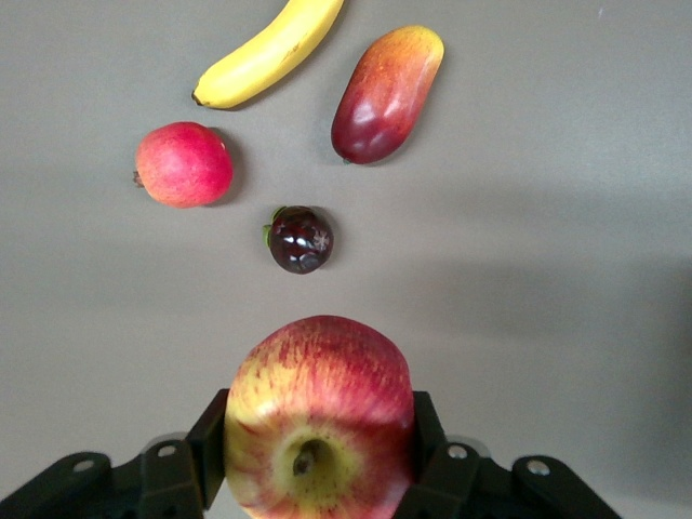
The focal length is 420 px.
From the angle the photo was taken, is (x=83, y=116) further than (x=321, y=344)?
Yes

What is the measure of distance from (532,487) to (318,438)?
63 mm

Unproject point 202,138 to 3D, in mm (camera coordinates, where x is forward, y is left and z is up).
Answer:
(352, 124, 106)

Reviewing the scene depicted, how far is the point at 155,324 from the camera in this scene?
45.3 cm

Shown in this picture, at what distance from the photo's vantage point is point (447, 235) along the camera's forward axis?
402mm

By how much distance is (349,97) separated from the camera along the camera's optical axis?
334mm

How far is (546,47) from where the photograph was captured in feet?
1.171

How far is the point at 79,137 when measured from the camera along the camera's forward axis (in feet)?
1.353

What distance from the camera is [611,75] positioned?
35.7 cm

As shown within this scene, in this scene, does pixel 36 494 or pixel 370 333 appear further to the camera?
pixel 370 333

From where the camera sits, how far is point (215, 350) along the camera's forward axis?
453 mm

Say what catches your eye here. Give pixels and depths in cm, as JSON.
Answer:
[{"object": "mango", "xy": [387, 93], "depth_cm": 32.5}, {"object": "banana", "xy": [270, 52], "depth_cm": 34.5}, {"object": "pink fruit", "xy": [183, 163], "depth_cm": 34.4}, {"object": "dark fruit", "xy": [300, 239], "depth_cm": 36.3}, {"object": "apple", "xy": [320, 430], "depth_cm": 12.7}]

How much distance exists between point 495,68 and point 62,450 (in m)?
0.636

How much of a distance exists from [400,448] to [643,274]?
374 millimetres

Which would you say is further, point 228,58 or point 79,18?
point 79,18

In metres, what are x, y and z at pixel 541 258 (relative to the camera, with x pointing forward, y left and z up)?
(0.398, -0.183, 0.005)

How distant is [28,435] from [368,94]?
1.822 feet

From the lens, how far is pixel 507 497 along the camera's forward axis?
10.2 cm
